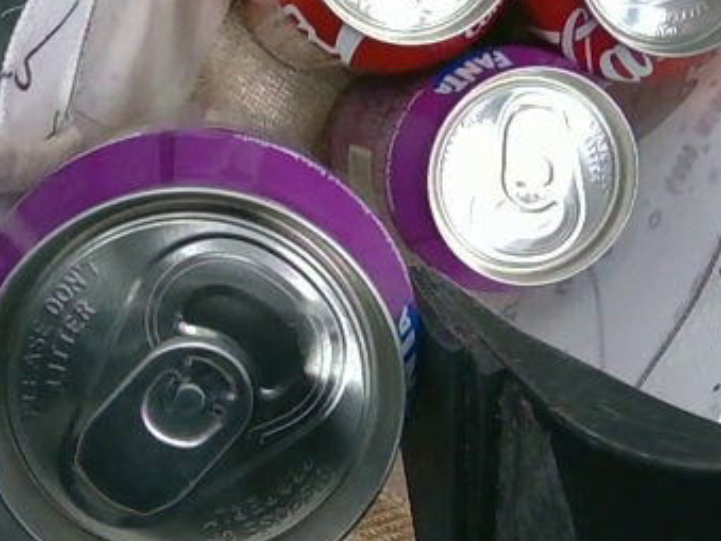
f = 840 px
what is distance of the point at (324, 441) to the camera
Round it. Maybe 0.11 m.
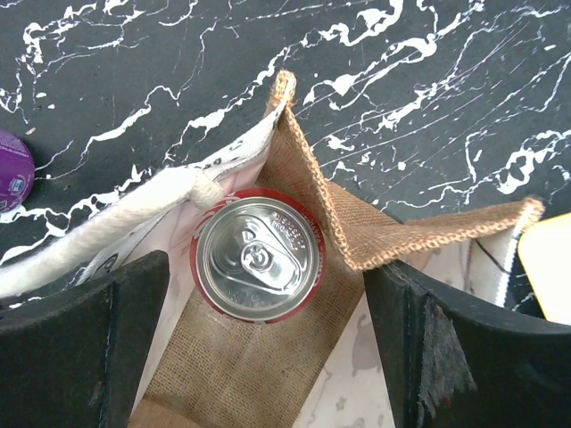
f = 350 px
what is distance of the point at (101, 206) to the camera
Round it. Maybe 0.26 m.
